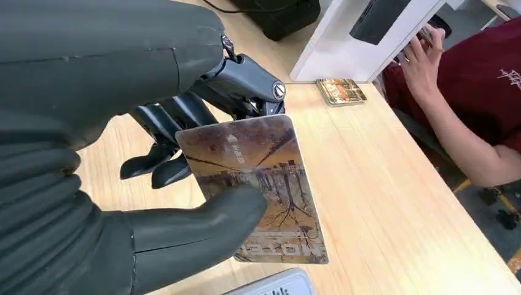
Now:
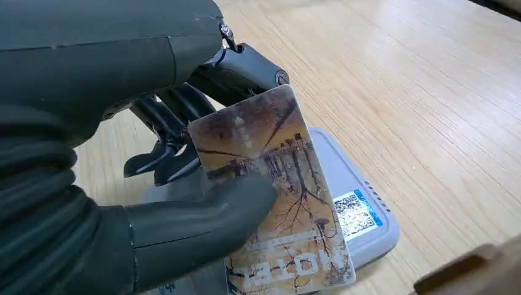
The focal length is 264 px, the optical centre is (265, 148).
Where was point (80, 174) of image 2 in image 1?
hidden
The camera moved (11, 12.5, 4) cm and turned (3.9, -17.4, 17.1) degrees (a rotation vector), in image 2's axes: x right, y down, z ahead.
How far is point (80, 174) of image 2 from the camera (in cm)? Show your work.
In image 1: hidden, so can't triangulate
Depth by eye ≈ 19.4 cm
